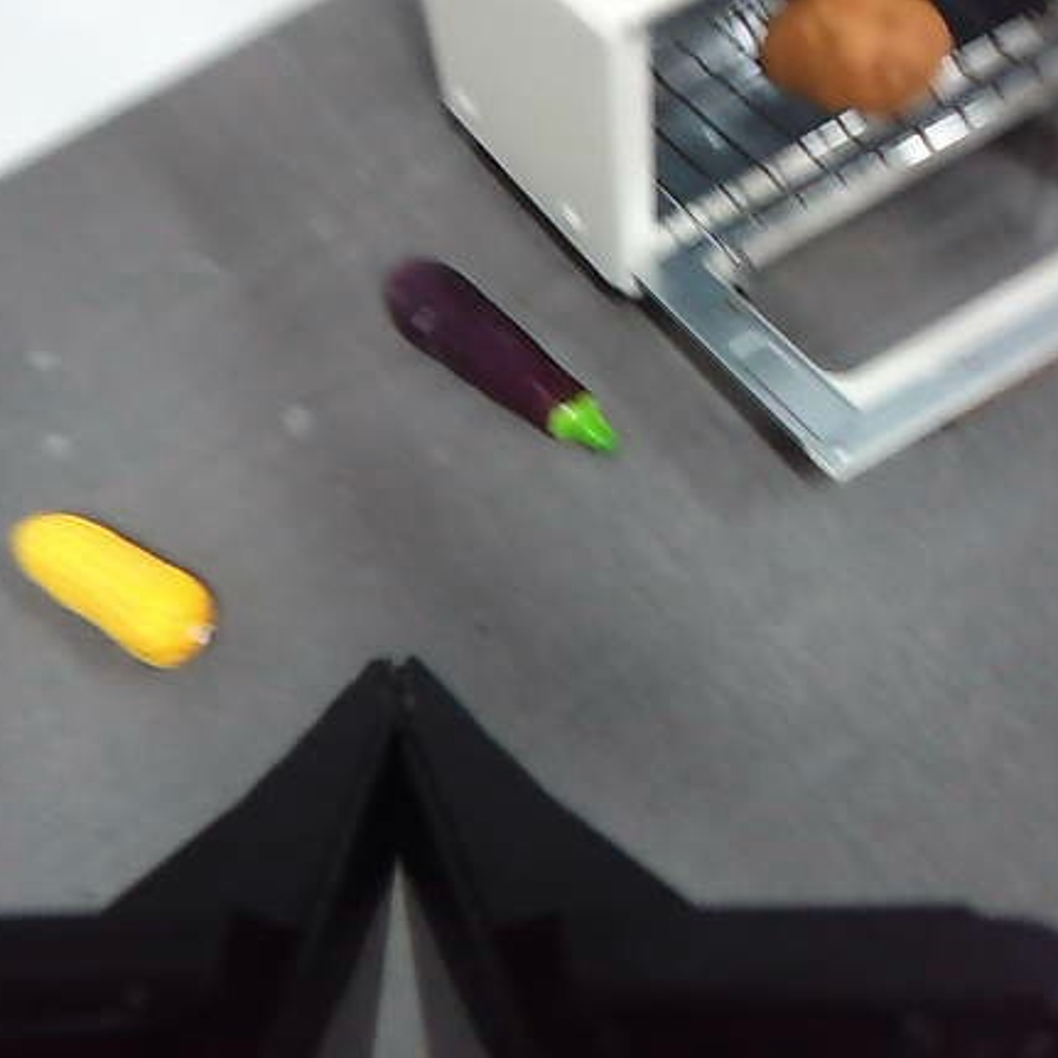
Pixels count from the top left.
the cream-white oven distance from lens	50.7 centimeters.
the yellow-orange fruit located at (109, 590) → the cream-white oven located at (536, 28) length	33.6 centimeters.
d(the purple eggplant located at (497, 347), the orange-brown potato located at (857, 42))	22.1 centimeters.
the purple eggplant grip opening	4.1 centimeters.
width (the yellow-orange fruit)	4.5 centimeters.
